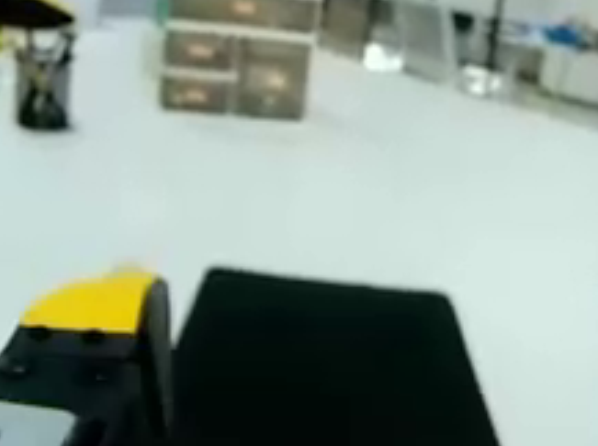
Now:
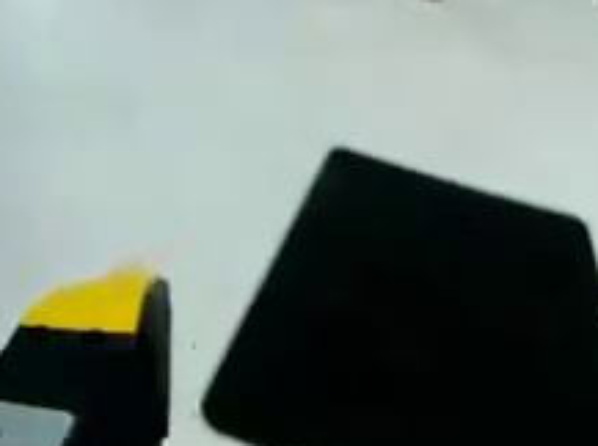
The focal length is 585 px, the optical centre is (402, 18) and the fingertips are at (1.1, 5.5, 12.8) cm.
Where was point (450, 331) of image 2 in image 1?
[328, 401]
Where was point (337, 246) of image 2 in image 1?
[221, 343]
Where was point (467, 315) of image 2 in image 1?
[341, 387]
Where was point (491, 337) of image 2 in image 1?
[366, 402]
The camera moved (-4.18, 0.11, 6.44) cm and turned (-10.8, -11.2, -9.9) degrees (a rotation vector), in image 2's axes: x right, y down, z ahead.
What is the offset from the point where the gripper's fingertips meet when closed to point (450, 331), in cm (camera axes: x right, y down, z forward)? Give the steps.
Same point in image 1: (328, 401)
Lens distortion: too large to triangulate
Depth ≈ 27.8 cm
Right of the camera ≈ 2.5 cm
Down from the camera ≈ 16.7 cm
Offset = (right, down, depth) − fingertips = (2.5, 16.7, 27.8) − (1.1, 5.5, 12.8) = (1.4, 11.2, 15.0) cm
Is that point where the fingertips would close? no
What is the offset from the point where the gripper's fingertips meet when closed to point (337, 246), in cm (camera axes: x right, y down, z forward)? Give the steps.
Same point in image 1: (221, 343)
Lens distortion: too large to triangulate
Depth ≈ 32.1 cm
Right of the camera ≈ -3.8 cm
Down from the camera ≈ 13.3 cm
Offset = (right, down, depth) − fingertips = (-3.8, 13.3, 32.1) − (1.1, 5.5, 12.8) = (-4.9, 7.8, 19.3) cm
Is that point where the fingertips would close? no
